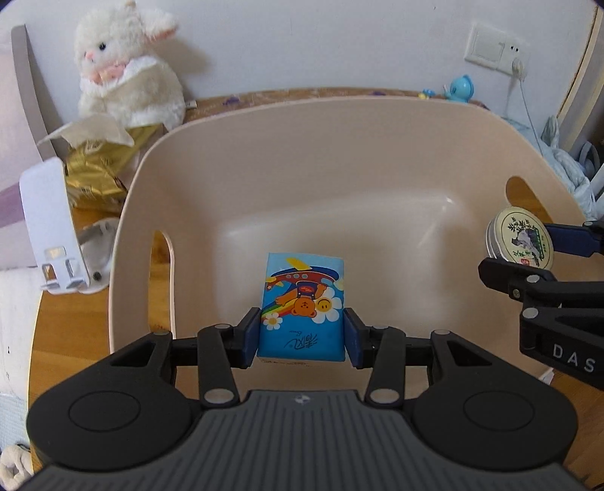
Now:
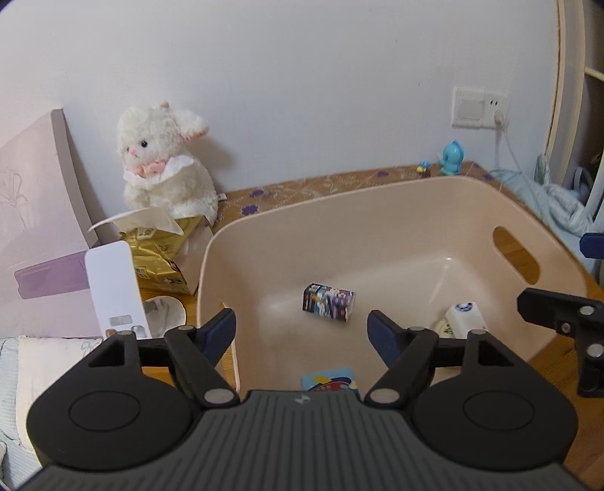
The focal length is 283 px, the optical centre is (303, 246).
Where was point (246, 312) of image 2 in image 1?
[196, 241]
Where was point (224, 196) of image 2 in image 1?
[193, 104]
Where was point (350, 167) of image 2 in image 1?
[343, 82]
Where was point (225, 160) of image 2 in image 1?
[197, 63]
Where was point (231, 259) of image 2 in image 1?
[177, 174]
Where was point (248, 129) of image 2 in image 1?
[228, 30]
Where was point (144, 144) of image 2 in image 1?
[102, 47]
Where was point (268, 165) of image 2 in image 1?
[248, 71]
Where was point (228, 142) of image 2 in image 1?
[204, 44]
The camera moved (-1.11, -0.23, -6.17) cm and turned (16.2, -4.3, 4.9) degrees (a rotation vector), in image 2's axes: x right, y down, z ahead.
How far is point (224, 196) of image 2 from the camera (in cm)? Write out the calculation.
Match in image 1: (193, 104)
Lens distortion: too large to triangulate
Depth by eye ≈ 52.1 cm
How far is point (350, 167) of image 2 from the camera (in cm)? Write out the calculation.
Match in image 1: (343, 82)
Lens distortion: too large to triangulate
Depth by eye ≈ 54.5 cm
